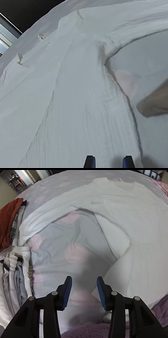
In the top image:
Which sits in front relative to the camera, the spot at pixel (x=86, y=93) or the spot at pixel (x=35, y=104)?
The spot at pixel (x=86, y=93) is nearer the lens.
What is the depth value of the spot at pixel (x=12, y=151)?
263 mm or so.
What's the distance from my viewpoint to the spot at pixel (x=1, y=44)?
2767 mm from the camera.
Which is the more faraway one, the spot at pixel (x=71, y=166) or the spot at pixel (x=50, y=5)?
Farther: the spot at pixel (x=50, y=5)
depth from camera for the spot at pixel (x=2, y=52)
The depth is 2921 mm.
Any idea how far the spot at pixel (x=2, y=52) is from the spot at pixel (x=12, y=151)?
Around 3223 mm.
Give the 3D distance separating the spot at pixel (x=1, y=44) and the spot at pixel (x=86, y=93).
About 3196 mm.
